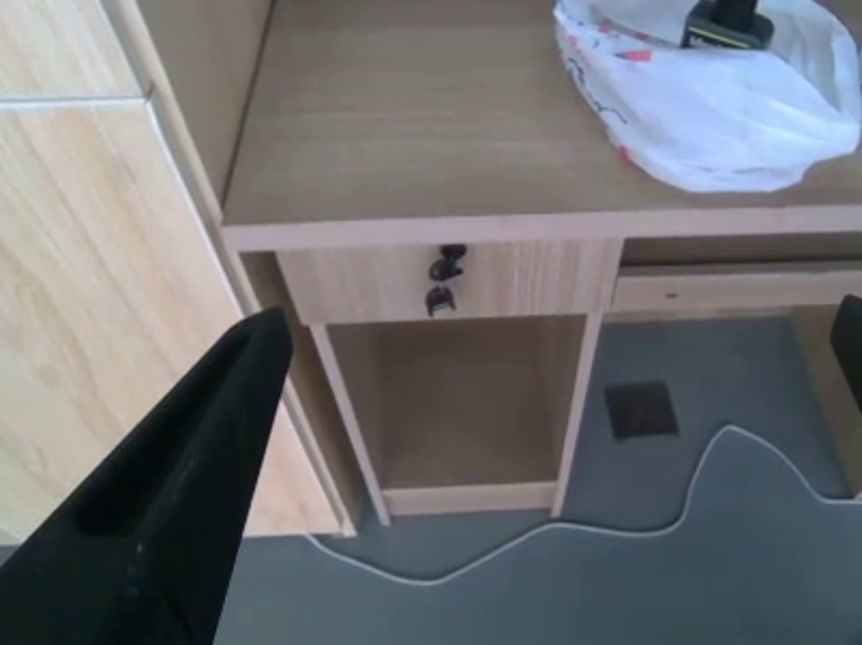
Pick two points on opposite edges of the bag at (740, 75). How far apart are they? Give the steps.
Physical size ≈ 24.4 cm
Endpoints: (571, 75), (856, 75)
Apparent size = 856 - 571 = 285 px
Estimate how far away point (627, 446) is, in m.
1.204
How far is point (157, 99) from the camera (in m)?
0.466
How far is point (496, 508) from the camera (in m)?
1.108
